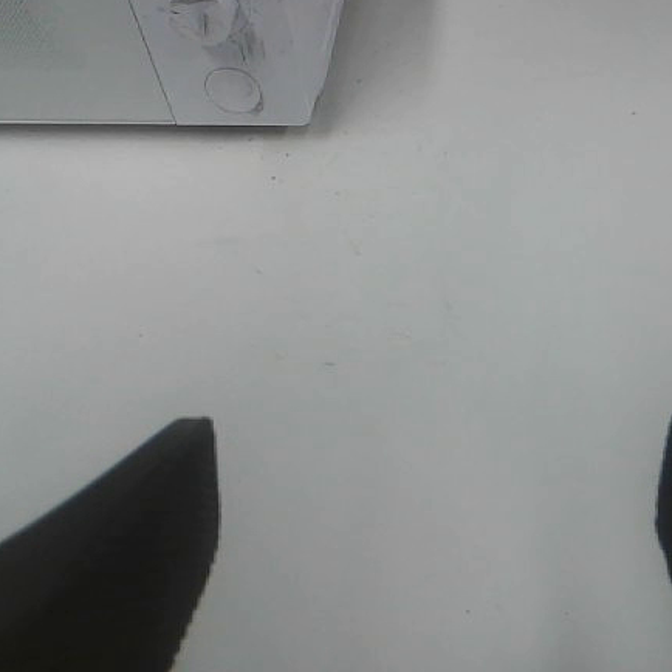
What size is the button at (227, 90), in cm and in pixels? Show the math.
True span ~ 3.5 cm
Endpoints: (206, 90), (260, 90)
Span in pixels = 260 - 206 = 54 px
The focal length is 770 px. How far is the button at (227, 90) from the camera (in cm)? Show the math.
Distance = focal length * true span / span in pixels = 770 * 3.5 / 54 = 49.9 cm
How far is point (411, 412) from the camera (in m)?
0.396
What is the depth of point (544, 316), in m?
0.433
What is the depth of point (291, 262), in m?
0.466
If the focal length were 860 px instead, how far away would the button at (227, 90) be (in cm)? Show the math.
Distance = focal length * true span / span in pixels = 860 * 3.5 / 54 = 55.7 cm
